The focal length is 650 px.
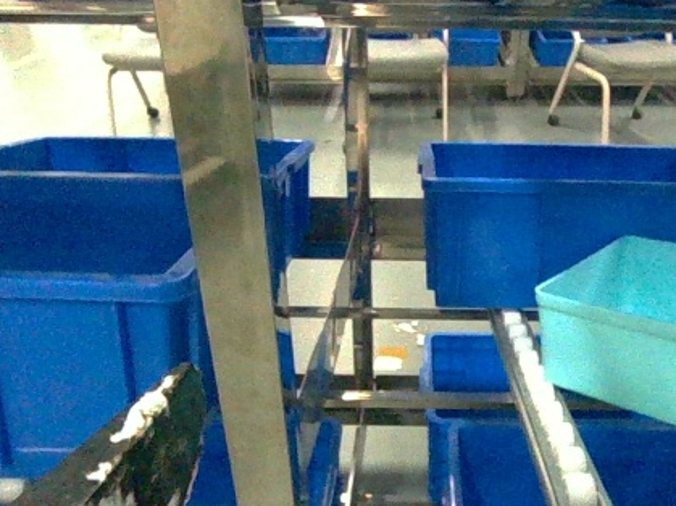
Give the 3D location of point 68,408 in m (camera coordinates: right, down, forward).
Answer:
(-0.192, 0.112, 0.500)

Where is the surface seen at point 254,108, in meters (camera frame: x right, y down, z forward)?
(-0.038, -0.066, 0.303)

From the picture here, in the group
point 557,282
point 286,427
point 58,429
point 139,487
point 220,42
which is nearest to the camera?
point 139,487

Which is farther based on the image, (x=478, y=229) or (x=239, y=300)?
(x=478, y=229)

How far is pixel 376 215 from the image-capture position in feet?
3.98

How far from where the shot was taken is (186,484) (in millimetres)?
98

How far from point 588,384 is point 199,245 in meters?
0.44

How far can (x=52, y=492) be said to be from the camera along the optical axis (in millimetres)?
76

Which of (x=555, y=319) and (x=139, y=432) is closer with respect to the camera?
(x=139, y=432)

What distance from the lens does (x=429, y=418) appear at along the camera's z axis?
3.461ft

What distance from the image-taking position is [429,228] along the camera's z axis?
32.59 inches

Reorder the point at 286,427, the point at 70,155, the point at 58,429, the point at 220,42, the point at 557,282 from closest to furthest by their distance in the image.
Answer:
the point at 220,42 < the point at 286,427 < the point at 58,429 < the point at 557,282 < the point at 70,155

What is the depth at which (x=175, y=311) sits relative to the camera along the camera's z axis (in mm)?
475

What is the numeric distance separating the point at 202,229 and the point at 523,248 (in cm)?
56.5

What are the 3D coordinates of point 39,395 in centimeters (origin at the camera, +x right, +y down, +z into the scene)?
(-21.2, 10.2, 49.9)

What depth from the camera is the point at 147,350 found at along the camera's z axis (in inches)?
18.82

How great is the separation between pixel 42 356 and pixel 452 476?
658 millimetres

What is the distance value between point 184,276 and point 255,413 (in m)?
0.12

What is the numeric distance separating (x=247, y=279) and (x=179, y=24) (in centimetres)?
12.7

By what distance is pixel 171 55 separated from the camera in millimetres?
289

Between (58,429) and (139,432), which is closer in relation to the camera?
(139,432)

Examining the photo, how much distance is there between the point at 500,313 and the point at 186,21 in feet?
2.12

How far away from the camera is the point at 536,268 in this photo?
2.684ft
